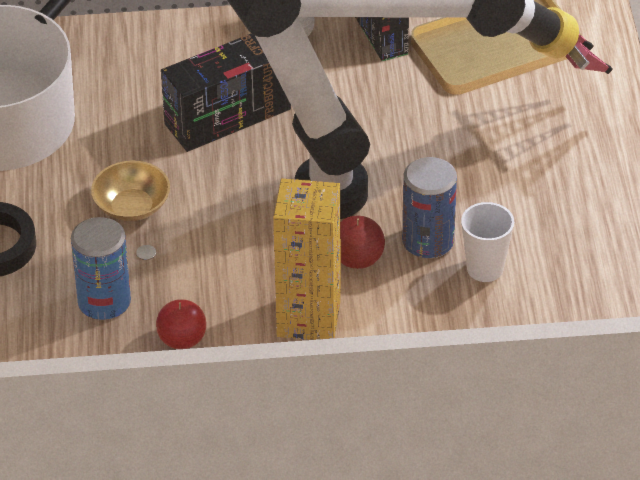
Has the can @ column 101, row 268 got more than 4.9 metres of space between it and the camera?

No.

please estimate depth for the bowl @ column 130, row 190
Round it.

The bowl @ column 130, row 190 has a depth from the camera of 3.4 metres.

Say whether the box @ column 220, row 93 is located less than 5 metres from the camera that shot this.

Yes.

Which of these is closer to the viewer: the surface at column 445, row 172 or the surface at column 549, row 392?

Of the surface at column 445, row 172 and the surface at column 549, row 392, nearest the camera position is the surface at column 549, row 392.

Determine whether the surface at column 247, row 64 is located at a distance greater than 5 metres from the camera.

No.

i need the depth for the surface at column 406, row 51
Round it.

In this image, the depth of the surface at column 406, row 51 is roughly 3.6 metres.

how about the surface at column 79, row 295, is it farther than 6 metres from the camera

No.

